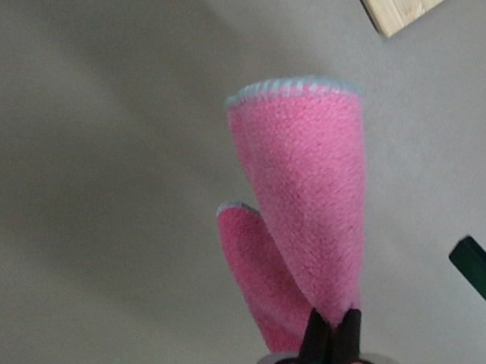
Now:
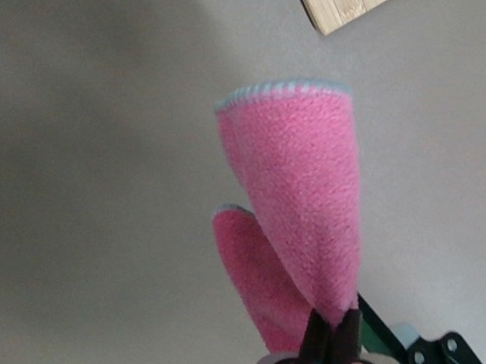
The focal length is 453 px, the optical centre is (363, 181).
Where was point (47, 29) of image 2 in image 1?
[146, 52]
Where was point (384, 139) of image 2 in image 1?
[447, 135]
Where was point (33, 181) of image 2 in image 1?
[136, 188]
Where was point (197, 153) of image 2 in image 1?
hidden
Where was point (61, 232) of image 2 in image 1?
[159, 235]
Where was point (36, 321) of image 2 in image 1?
[140, 317]
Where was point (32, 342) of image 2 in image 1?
[137, 336]
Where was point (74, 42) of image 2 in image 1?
[168, 61]
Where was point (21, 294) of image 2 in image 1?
[128, 292]
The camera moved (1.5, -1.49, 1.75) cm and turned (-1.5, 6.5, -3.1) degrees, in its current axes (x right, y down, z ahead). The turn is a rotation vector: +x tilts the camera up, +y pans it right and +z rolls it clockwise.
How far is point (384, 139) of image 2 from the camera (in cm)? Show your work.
In image 1: (447, 135)
Lens distortion: small
Corrected for the turn = (447, 135) rotated by (1.5, -6.5, 3.1) degrees = (398, 127)
Shift in x = 398 - 384 = 14 px
Pixels from centre = 398 - 363 = 35 px
Depth = (focal length · move right - pixels from centre · move ahead) / shift = (453 · 1.5 - 35 · 1.75) / 14 = (679.5 - 61.25) / 14 = 618.25 / 14 = 44.2 cm
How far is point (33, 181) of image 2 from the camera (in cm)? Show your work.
In image 1: (136, 188)
Lens distortion: too large to triangulate
Estimated depth ≈ 33.2 cm
